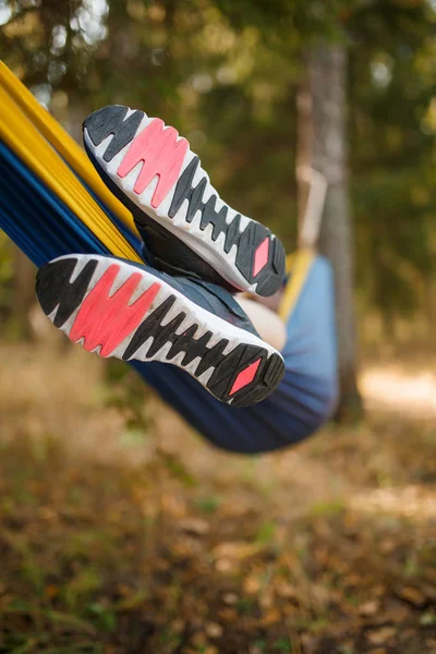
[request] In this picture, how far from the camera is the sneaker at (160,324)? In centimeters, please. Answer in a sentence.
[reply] Looking through the camera, the sneaker at (160,324) is about 84.5 cm away.
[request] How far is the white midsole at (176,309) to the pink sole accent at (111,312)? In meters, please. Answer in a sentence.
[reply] The Euclidean distance from the white midsole at (176,309) to the pink sole accent at (111,312) measures 0.066 m.
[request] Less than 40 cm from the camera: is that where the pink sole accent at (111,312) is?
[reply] no
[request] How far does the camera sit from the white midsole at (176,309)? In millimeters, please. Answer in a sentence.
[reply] Measured from the camera, the white midsole at (176,309) is 841 mm away.
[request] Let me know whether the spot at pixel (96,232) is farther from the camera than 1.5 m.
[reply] no
